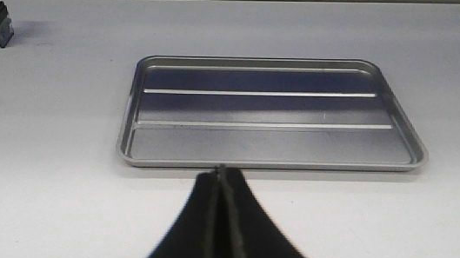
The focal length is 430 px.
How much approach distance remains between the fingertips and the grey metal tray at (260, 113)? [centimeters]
Approximately 24.5 centimeters
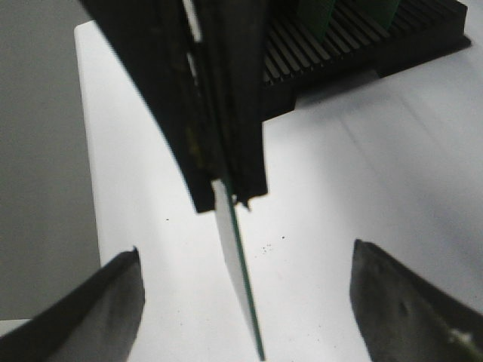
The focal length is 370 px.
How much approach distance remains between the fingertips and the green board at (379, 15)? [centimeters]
Approximately 27.1 centimeters
